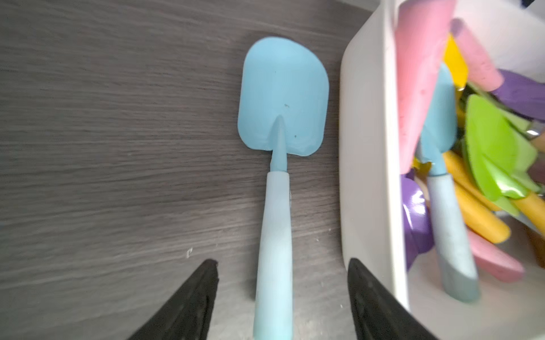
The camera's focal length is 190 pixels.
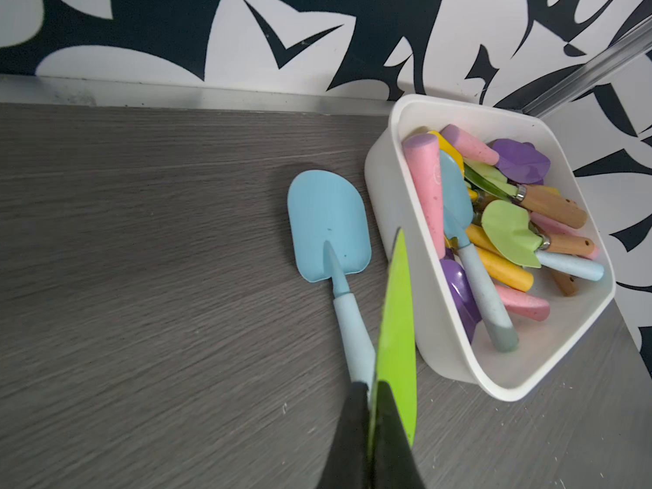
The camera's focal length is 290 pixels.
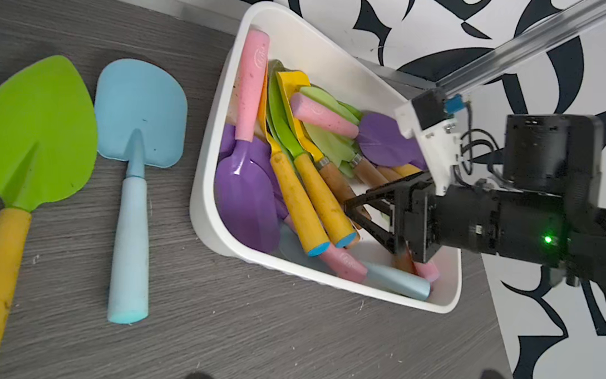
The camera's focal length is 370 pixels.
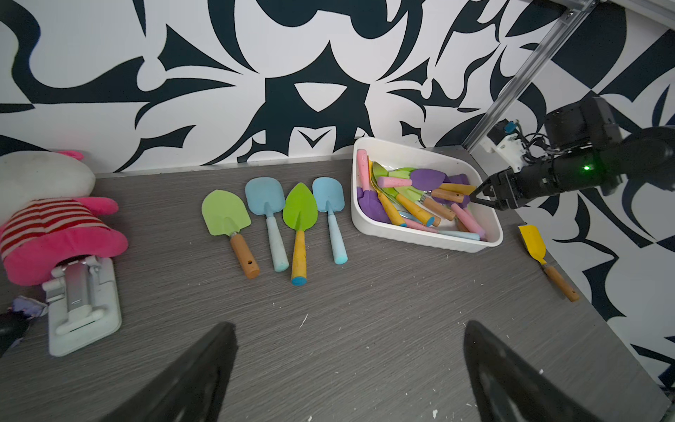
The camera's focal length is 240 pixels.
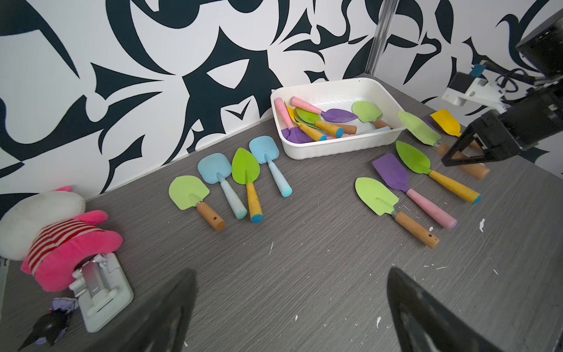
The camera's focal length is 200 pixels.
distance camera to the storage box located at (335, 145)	487 millimetres
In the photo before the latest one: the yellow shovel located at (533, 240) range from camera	625 millimetres
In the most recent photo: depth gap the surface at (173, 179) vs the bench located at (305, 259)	111 millimetres
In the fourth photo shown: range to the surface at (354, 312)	420 millimetres
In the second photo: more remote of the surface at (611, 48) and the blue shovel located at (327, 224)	The surface at (611, 48)
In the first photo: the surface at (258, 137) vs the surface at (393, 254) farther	The surface at (258, 137)
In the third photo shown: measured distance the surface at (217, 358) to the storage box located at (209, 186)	147 millimetres
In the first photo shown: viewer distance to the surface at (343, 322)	163 millimetres
